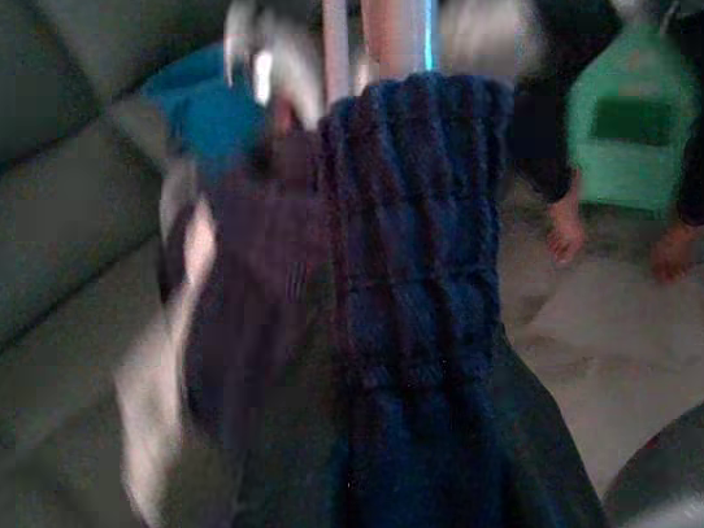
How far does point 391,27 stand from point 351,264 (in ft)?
0.136

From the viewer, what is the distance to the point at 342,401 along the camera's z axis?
0.212 ft

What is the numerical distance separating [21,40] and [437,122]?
1.037 meters

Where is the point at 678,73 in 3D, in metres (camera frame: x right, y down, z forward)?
(0.552, -0.323, 0.874)

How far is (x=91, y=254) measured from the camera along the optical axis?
902 millimetres

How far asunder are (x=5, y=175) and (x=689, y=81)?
3.811 feet

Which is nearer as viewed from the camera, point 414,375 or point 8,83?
point 414,375

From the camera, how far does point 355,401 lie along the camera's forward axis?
63 mm

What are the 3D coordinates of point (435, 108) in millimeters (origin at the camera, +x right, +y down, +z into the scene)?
(10, -19, 65)

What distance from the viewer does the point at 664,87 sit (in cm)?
89.8

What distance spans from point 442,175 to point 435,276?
0.49 inches

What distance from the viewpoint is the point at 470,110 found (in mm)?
66

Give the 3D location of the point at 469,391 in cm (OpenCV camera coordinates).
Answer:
(1.4, 1.5, 6.1)

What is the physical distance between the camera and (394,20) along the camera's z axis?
3.22 inches

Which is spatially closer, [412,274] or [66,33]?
[412,274]

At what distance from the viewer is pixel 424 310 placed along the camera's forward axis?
61 millimetres

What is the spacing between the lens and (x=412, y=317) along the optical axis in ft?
0.201

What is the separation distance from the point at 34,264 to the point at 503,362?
3.150 ft

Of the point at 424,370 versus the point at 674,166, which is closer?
the point at 424,370

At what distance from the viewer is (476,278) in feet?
0.209
